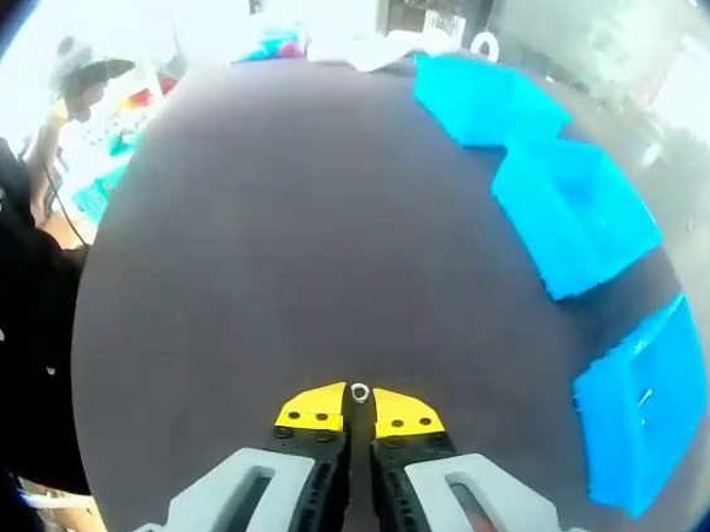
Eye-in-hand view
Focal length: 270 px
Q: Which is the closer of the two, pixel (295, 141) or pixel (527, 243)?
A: pixel (527, 243)
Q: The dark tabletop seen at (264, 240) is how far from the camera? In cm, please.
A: about 16.4cm
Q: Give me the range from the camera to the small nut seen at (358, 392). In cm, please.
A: about 12.3cm
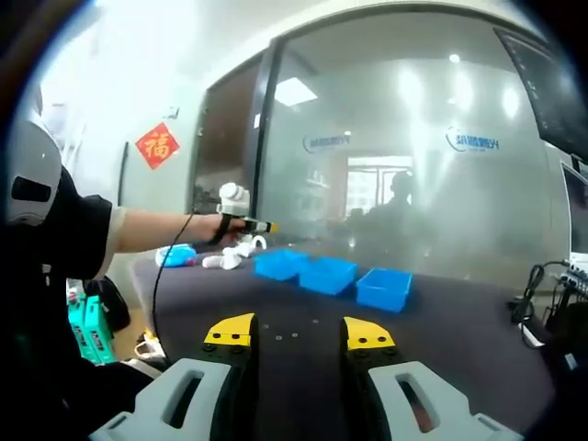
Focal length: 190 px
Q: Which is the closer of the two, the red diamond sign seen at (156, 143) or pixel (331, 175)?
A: pixel (331, 175)
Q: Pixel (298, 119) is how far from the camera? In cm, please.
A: about 90.1cm
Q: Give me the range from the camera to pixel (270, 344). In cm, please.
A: about 25.8cm
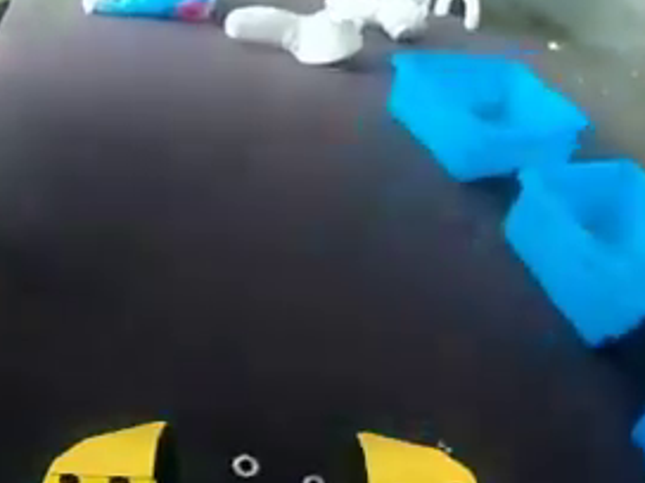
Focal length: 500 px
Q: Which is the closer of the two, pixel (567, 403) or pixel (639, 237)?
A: pixel (567, 403)
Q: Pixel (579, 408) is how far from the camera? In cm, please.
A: about 24.4cm
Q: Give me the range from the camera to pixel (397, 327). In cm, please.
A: about 25.8cm
